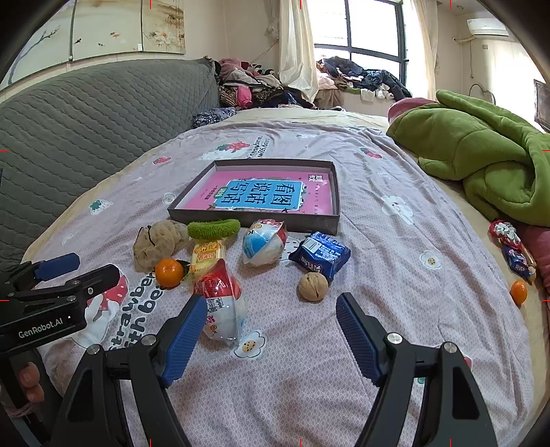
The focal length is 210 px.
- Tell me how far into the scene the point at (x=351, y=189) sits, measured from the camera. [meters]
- ~0.417 m
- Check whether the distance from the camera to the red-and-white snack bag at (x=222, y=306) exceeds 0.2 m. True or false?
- false
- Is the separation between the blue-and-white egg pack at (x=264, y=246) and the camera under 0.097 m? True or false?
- false
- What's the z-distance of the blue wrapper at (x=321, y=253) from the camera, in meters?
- ~0.250 m
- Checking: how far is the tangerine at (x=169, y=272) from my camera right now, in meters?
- ~0.240 m
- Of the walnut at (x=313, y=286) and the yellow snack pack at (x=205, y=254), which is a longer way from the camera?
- the yellow snack pack
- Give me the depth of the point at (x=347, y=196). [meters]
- ~0.399 m
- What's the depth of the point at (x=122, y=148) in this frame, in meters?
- ~0.712 m
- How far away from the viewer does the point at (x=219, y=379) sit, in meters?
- ~0.158 m
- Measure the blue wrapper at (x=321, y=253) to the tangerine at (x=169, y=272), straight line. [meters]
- ~0.190 m
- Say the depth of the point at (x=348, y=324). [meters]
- ~0.094 m
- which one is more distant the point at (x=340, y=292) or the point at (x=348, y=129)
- the point at (x=348, y=129)
